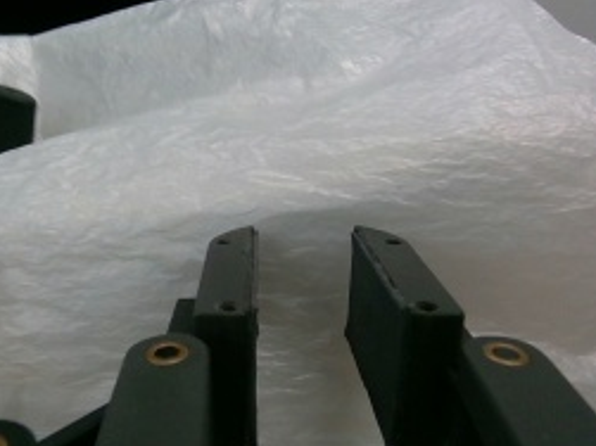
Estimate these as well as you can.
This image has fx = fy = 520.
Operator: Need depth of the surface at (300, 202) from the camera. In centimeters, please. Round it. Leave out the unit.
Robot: 11
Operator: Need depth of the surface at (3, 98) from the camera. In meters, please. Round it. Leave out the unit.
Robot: 0.17
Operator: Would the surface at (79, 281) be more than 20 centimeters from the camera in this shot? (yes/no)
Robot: no
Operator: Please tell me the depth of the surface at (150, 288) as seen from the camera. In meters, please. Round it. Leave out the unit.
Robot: 0.11
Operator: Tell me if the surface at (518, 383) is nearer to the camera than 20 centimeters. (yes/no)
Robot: yes
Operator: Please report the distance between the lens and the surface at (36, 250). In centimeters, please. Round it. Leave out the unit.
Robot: 11
